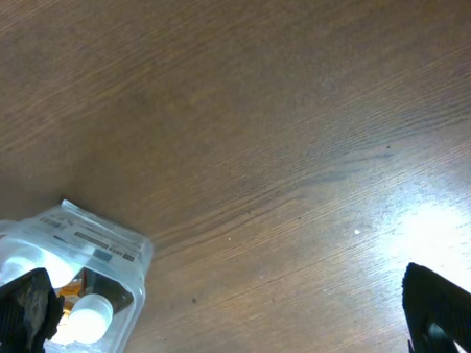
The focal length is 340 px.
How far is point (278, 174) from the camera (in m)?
0.34
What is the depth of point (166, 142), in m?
0.34
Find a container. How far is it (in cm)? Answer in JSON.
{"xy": [89, 241], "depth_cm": 30.9}
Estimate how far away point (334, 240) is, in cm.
35.3
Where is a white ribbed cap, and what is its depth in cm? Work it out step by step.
Location: (91, 314)
Edge pixels: (72, 309), (108, 327)
Size in the image = √((108 − 72)² + (327 − 309)²) = 40 px
Real size ≈ 3.2 cm
Distance from the camera = focal length × real size / size in the image = 340 × 3.2 / 40 = 27.2 cm
